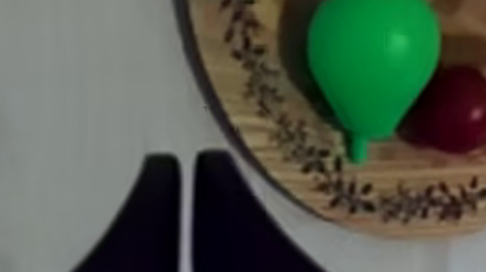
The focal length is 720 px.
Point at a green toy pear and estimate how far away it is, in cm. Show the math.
Location: (375, 32)
Endpoints: (321, 87), (440, 34)
Size in pixels = sqrt((440 - 321)^2 + (87 - 34)^2) = 130 px
Real size ≈ 6.6 cm
Distance from the camera = focal length * real size / size in pixels = 720 * 6.6 / 130 = 36.6 cm
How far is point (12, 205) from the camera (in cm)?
34.7
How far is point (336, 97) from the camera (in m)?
0.354
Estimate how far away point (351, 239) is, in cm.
39.2
